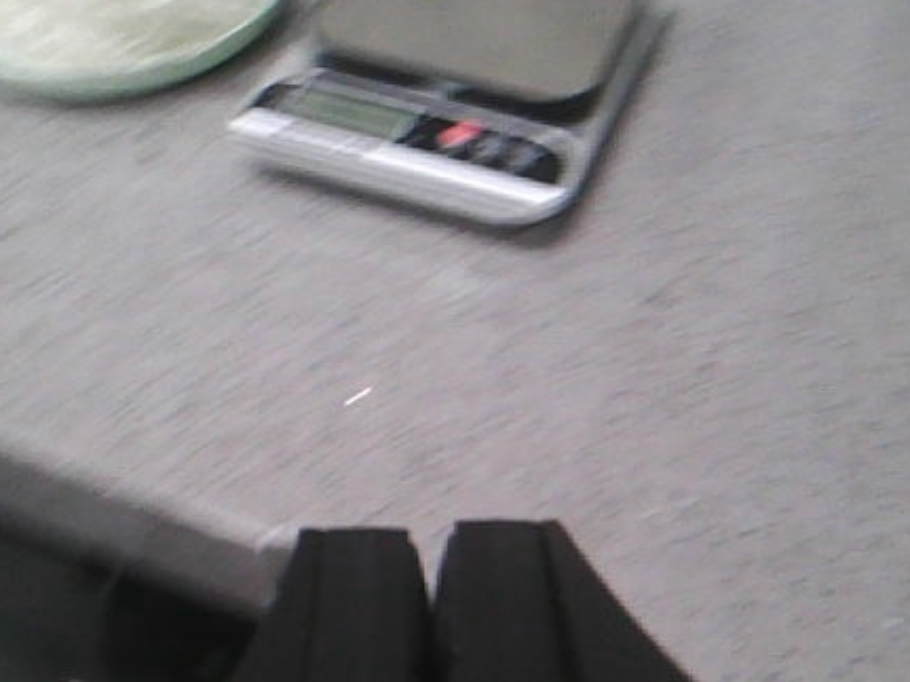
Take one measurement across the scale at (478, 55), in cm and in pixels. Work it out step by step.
True size ~ 14.3 cm
Opposite edges: (316, 19), (627, 98)
Size in the image = sqrt((627 - 316)**2 + (98 - 19)**2) = 321 px
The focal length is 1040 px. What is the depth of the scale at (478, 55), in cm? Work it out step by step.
Depth = focal length * true size / size in the image = 1040 * 14.3 / 321 = 46.3 cm
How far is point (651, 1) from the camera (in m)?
0.504
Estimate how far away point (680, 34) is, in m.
0.533
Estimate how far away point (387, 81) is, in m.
0.453
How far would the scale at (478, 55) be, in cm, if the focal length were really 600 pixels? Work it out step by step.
Depth = focal length * true size / size in the image = 600 * 14.3 / 321 = 26.7 cm
